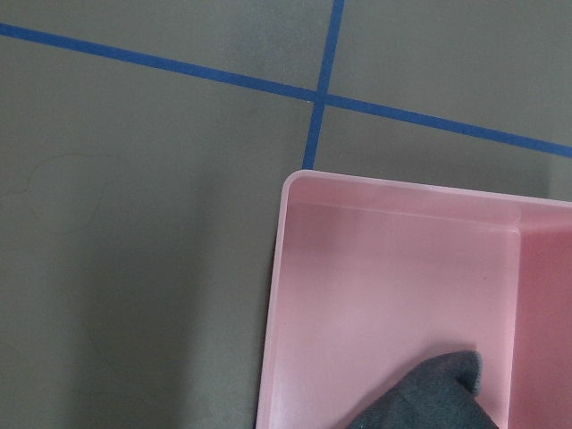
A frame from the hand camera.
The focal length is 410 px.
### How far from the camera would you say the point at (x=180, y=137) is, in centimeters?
Approx. 36.3 centimeters

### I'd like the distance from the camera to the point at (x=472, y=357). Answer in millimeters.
Approx. 357 millimeters

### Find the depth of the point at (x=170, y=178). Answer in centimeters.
Approx. 36.0 centimeters

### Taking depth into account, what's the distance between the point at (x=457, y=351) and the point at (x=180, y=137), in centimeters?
Approx. 31.3 centimeters

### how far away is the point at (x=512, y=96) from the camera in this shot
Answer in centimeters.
Approx. 39.8 centimeters

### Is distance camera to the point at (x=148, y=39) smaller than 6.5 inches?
No

